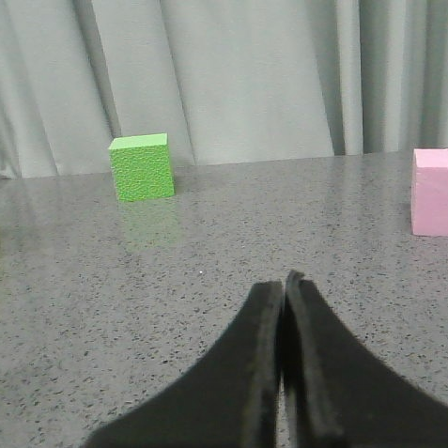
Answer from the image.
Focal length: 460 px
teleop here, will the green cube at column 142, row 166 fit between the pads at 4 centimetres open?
No.
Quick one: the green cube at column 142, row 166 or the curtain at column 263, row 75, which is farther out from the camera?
The curtain.
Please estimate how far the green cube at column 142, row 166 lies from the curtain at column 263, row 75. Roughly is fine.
Approx. 0.21 metres.
